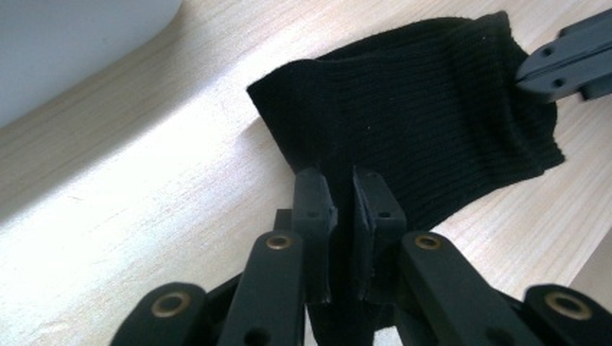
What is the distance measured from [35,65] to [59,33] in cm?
1.3

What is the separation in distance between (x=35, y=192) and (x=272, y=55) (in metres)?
0.104

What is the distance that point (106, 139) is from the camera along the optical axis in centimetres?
11.7

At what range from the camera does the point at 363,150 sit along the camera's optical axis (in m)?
0.102

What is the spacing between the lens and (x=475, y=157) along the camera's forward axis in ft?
0.417

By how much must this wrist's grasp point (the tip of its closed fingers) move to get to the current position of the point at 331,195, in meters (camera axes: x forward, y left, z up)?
(-0.019, 0.002, 0.001)

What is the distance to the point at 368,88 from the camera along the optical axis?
108 mm

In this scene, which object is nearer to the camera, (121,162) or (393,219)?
(393,219)

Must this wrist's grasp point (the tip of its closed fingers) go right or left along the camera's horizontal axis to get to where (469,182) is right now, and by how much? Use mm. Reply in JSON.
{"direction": "right", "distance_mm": 55}

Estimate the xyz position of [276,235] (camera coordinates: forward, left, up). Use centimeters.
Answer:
(7.2, 0.7, -1.4)

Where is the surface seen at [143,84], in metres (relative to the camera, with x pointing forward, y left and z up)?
(0.123, 0.064, 0.035)

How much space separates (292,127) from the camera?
0.317 feet

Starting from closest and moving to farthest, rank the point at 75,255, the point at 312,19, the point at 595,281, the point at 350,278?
the point at 350,278 → the point at 75,255 → the point at 312,19 → the point at 595,281

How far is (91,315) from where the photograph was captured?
109mm

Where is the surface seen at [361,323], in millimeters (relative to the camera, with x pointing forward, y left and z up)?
(89, -16, -43)

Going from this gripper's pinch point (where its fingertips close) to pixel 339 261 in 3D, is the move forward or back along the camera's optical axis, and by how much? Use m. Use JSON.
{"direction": "back", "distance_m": 0.023}

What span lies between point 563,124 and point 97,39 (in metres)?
0.229

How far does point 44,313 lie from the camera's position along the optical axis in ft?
0.346

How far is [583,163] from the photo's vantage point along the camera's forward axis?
7.03 inches

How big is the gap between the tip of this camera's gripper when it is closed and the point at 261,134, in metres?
0.042

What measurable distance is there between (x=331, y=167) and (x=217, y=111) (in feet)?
0.197

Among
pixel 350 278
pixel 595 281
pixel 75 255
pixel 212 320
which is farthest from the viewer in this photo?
pixel 595 281

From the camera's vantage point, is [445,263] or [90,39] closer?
[445,263]

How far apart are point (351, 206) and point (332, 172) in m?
0.012

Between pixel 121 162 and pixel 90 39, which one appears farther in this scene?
pixel 121 162

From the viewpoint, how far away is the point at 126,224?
11.5cm
